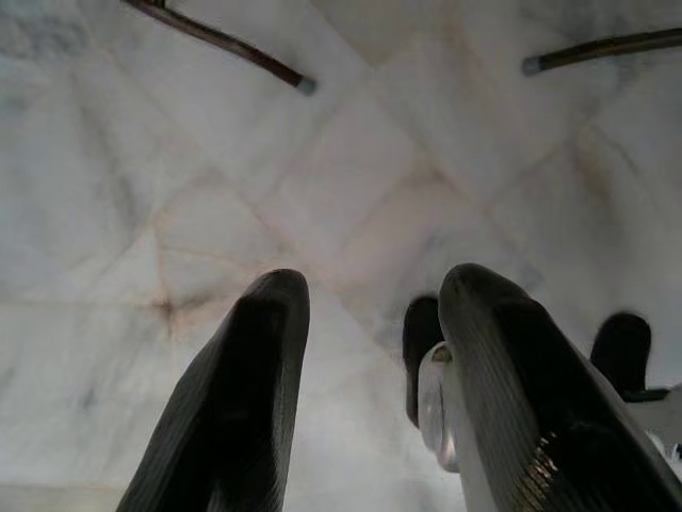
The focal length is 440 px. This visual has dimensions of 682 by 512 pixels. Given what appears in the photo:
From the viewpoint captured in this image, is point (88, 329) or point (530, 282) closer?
point (530, 282)

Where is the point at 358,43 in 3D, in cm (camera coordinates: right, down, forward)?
(2.2, -33.9, 69.7)

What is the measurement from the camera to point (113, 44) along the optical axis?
78.7 centimetres

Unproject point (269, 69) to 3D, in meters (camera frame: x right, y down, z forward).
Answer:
(-0.112, -0.275, 0.647)

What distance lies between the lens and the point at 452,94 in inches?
26.74

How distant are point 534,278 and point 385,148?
11.93 inches

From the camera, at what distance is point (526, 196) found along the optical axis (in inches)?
26.13

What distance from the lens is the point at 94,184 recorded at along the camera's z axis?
0.78 meters

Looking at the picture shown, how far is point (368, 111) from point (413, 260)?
246 mm

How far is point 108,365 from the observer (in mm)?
752

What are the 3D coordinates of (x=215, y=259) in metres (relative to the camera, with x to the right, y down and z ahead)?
(-0.213, 0.007, 0.722)

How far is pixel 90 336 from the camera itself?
76.0 cm

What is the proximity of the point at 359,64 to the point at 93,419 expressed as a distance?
0.75 metres

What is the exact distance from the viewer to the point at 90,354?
29.87 inches

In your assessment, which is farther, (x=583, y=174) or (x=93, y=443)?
(x=93, y=443)

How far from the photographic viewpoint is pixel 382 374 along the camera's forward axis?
0.69m

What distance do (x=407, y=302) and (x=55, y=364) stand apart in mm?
626

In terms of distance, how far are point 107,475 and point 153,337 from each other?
25.7 centimetres

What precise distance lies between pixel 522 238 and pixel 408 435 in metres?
0.35

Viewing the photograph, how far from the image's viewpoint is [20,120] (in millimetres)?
827
